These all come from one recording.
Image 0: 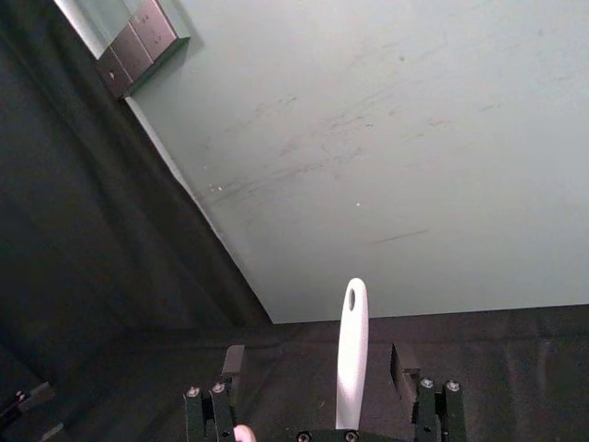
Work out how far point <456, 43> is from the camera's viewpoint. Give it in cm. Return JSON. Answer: {"result_cm": 50.9}
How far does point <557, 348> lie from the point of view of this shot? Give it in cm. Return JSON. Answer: {"result_cm": 29.1}
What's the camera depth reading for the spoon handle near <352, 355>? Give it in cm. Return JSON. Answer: {"result_cm": 16.1}
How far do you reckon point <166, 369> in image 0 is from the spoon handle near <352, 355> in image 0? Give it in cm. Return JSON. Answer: {"result_cm": 51.2}
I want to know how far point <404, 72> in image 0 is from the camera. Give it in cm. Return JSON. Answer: {"result_cm": 55.9}
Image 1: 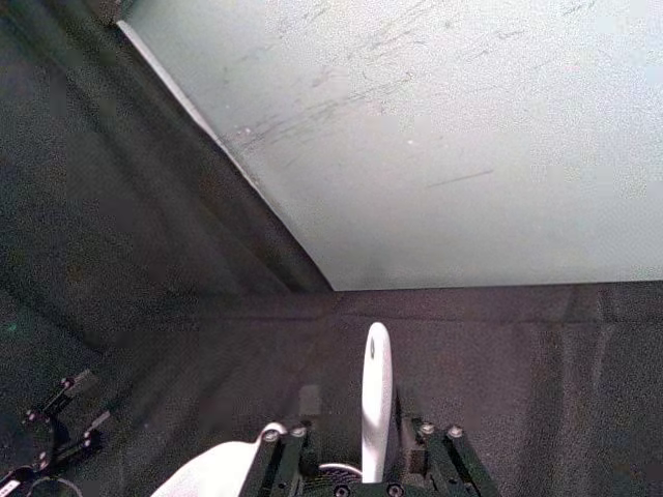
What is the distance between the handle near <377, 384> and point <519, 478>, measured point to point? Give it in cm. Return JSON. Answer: {"result_cm": 18.6}
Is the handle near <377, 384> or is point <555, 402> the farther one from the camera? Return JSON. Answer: {"result": "point <555, 402>"}
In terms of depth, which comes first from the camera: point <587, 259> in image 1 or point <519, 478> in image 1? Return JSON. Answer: {"result": "point <519, 478> in image 1"}
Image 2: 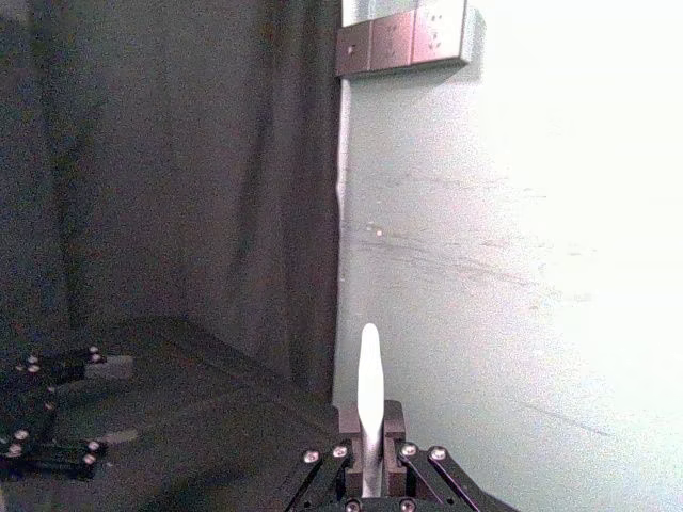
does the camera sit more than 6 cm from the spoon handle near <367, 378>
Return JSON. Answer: {"result": true}
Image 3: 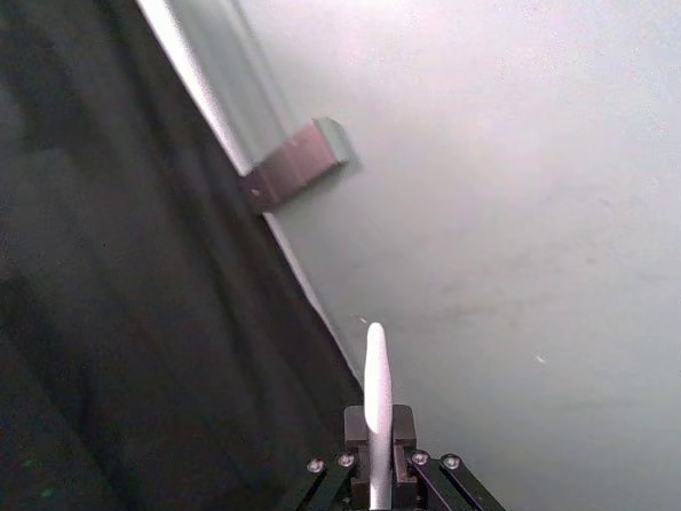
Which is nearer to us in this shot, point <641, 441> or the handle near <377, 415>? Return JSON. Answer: {"result": "handle near <377, 415>"}
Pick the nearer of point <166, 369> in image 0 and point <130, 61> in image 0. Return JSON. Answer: {"result": "point <166, 369> in image 0"}
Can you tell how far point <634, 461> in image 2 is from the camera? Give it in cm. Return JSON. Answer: {"result_cm": 56.6}
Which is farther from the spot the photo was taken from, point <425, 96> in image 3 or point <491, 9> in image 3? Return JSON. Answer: {"result": "point <425, 96> in image 3"}
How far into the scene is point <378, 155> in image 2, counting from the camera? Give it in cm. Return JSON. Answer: {"result_cm": 79.3}
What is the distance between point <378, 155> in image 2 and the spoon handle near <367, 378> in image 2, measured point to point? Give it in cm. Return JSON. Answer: {"result_cm": 68.4}
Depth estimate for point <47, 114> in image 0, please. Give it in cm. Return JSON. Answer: {"result_cm": 77.6}
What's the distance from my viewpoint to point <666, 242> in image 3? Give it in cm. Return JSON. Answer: {"result_cm": 55.0}
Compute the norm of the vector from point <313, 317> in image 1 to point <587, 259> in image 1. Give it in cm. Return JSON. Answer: {"result_cm": 48.2}
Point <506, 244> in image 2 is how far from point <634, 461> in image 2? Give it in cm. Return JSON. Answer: {"result_cm": 34.0}
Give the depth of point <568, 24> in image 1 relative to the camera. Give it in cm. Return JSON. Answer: {"result_cm": 46.2}
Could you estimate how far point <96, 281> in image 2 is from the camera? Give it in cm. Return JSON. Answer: {"result_cm": 70.8}
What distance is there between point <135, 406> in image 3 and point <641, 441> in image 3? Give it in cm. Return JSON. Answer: {"result_cm": 83.8}
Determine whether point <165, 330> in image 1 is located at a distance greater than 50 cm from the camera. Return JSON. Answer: {"result": true}
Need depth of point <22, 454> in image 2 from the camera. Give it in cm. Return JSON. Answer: {"result_cm": 26.0}
